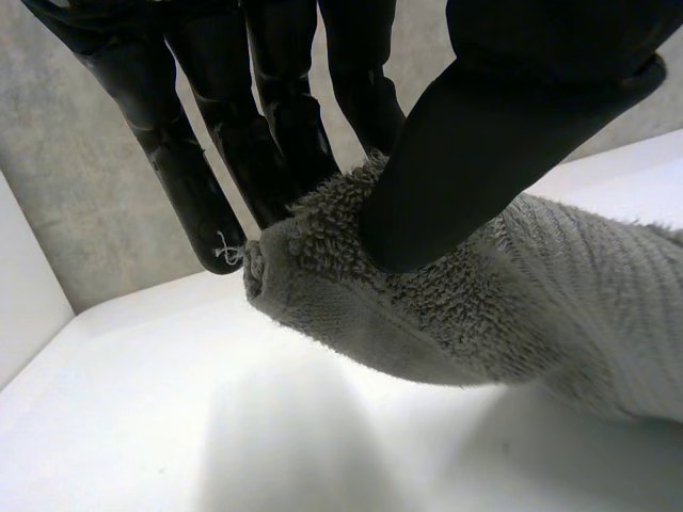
[request] What distance is the surface at (314, 78) from the camera at?
[A] 0.628 m
[B] 1.366 m
[C] 0.289 m
[reply] [A]
[request] The surface at (47, 371) — depth?
[A] 0.128 m
[B] 0.239 m
[C] 0.446 m
[reply] [C]
[request] Tell me the distance between the camera and the surface at (368, 452).
[A] 0.225 m
[B] 0.118 m
[reply] [A]
[request] Could you figure out which of the surface at (129, 324) and the surface at (382, 411) is farther away?
[A] the surface at (382, 411)
[B] the surface at (129, 324)
[reply] [B]
[request] Which is further off, the surface at (635, 171) or the surface at (223, 319)?
[A] the surface at (635, 171)
[B] the surface at (223, 319)
[reply] [A]
[request] Could you tell me how far apart the surface at (635, 171) and the surface at (368, 452) really are?
[A] 0.362 m
[B] 0.606 m
[C] 0.216 m
[D] 0.129 m
[reply] [B]
